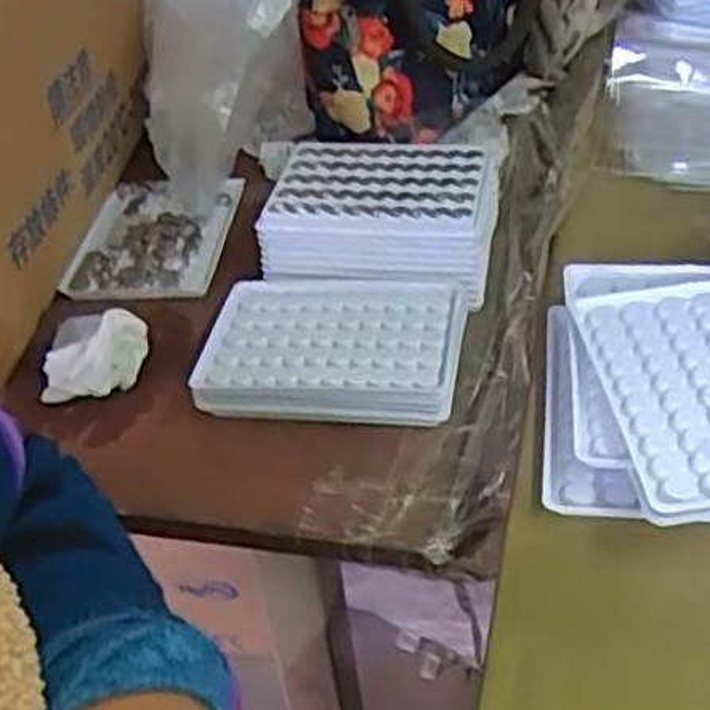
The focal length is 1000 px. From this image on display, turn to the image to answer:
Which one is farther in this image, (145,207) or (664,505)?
(145,207)

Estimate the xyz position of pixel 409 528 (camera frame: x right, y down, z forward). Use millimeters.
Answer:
(25, 78, 449)

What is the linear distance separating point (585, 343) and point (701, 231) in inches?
4.85

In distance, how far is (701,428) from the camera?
0.383 m

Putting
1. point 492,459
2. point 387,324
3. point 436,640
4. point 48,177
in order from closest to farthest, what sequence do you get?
point 492,459, point 387,324, point 48,177, point 436,640

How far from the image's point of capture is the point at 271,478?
483 millimetres

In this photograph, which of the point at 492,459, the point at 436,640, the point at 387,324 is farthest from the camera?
the point at 436,640

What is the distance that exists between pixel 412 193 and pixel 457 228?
0.049m

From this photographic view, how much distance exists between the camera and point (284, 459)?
0.496 m

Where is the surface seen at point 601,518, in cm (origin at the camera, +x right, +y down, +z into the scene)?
(9.7, 6.4, 38.7)

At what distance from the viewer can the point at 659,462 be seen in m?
0.372

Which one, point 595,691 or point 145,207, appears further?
point 145,207

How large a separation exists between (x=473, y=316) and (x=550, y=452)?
0.153 m

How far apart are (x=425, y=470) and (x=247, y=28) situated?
0.971ft

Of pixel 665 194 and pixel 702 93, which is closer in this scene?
pixel 665 194

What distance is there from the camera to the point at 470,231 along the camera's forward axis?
536mm

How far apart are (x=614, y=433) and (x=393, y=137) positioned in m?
0.300

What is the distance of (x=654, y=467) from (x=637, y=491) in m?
0.012

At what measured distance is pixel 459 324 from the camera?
1.741ft

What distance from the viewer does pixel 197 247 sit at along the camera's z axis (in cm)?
62.7

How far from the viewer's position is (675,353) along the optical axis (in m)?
0.419

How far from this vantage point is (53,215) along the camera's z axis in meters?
0.588

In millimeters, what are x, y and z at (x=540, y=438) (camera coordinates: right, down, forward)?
(81, 36, 429)
